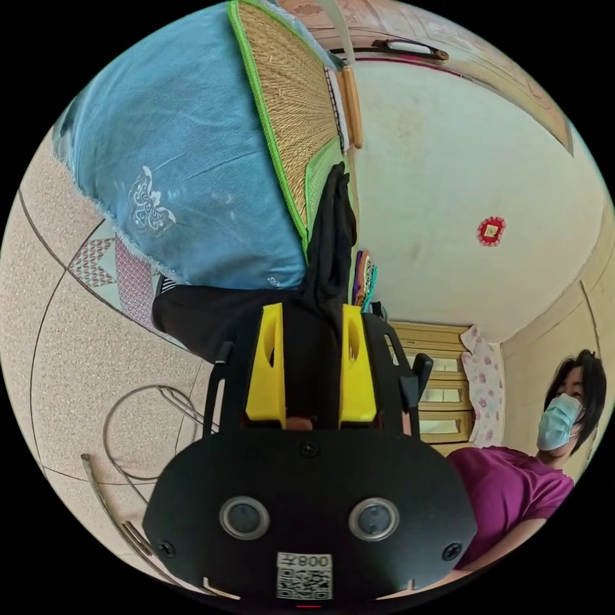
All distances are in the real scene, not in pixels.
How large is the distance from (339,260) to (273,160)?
0.905 ft

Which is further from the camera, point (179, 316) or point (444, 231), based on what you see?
point (444, 231)

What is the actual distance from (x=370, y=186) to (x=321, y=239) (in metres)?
1.656

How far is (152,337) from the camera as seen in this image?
2.461 feet

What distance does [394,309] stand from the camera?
311.3 cm

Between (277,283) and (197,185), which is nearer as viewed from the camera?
(197,185)

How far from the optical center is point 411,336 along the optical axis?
310.4 cm

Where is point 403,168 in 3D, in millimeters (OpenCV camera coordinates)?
(858, -1334, 1200)

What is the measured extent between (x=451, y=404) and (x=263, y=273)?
3.696m

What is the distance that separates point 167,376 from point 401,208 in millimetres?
2450

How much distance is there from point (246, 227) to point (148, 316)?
34.41 inches

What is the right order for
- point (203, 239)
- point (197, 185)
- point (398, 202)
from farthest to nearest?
1. point (398, 202)
2. point (203, 239)
3. point (197, 185)

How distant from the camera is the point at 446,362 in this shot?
8.970 feet

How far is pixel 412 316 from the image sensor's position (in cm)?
316.5

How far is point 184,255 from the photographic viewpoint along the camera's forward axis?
37.2cm

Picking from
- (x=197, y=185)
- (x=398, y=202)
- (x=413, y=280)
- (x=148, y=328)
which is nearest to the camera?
(x=197, y=185)

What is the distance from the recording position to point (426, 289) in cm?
245.8

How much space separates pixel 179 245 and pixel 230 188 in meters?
0.224

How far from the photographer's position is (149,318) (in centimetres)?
71.8

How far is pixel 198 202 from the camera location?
0.227 meters

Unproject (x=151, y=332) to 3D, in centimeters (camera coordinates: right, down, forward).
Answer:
(-85.6, 10.0, 74.1)

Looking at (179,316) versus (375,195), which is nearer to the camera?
(179,316)

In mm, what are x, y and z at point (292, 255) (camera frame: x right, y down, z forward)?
(-37, -116, 352)
